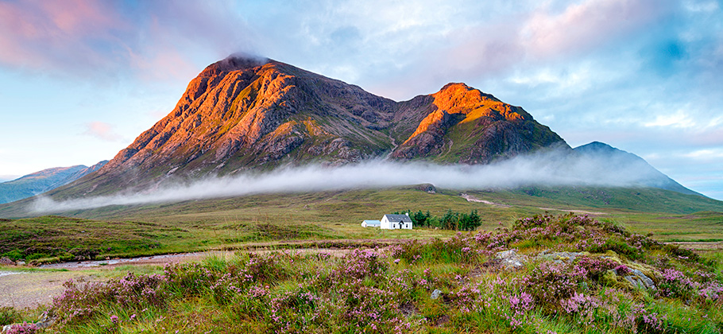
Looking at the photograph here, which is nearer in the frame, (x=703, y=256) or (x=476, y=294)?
(x=476, y=294)

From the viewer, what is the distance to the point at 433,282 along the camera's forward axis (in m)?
6.70

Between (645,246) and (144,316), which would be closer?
(144,316)

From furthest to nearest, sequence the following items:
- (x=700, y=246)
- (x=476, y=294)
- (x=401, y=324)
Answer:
(x=700, y=246), (x=476, y=294), (x=401, y=324)

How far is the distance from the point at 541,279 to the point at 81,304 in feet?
33.6

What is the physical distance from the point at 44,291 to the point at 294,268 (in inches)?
818

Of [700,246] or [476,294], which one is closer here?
[476,294]

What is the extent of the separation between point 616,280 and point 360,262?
19.9 feet

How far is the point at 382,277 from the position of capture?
21.7 feet

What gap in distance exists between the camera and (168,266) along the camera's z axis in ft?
24.2

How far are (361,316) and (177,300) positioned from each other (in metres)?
4.48

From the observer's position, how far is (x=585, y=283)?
5910mm

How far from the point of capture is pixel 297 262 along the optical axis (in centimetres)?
782

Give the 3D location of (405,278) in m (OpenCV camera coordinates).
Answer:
(1.08, 2.74, 6.71)

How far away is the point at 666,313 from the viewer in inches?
190

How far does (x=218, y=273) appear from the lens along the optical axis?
6.67 metres

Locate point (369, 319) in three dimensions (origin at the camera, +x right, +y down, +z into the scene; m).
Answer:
(0.13, 2.60, 4.67)

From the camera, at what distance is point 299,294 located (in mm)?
5383

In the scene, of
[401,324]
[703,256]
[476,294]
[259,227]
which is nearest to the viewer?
[401,324]

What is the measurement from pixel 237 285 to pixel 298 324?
223cm

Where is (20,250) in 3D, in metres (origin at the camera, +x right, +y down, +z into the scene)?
(-51.22, 12.46, 41.00)

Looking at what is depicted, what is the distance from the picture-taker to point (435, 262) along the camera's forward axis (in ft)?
29.4

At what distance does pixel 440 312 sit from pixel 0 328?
1139cm
